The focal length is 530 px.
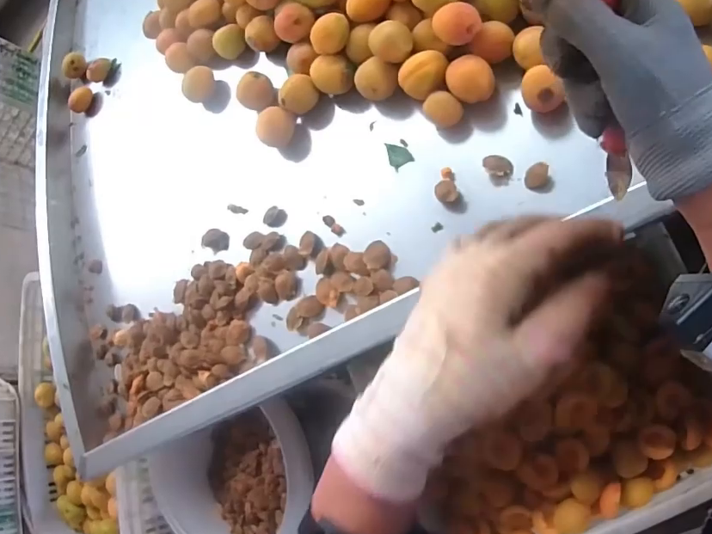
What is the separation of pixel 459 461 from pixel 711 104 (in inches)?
16.91

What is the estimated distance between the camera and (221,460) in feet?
2.516

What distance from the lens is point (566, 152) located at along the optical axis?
0.388m

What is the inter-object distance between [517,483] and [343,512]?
0.311 m

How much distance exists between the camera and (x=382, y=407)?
238mm

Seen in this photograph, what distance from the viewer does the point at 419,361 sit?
0.232 meters

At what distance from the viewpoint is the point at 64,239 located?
610mm

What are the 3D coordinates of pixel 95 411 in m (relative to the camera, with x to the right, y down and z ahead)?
(-0.319, 0.163, 0.562)

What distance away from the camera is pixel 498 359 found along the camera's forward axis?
219 mm

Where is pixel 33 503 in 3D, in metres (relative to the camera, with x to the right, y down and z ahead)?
(-0.658, 0.433, 0.818)

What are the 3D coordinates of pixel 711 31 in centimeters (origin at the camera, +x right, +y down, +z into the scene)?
(29.2, -21.3, 34.2)

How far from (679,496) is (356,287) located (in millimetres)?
354

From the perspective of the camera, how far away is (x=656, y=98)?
177 millimetres

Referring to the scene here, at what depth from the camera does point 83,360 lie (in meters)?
0.566

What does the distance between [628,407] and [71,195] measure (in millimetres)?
715

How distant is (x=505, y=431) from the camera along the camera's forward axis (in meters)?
0.464
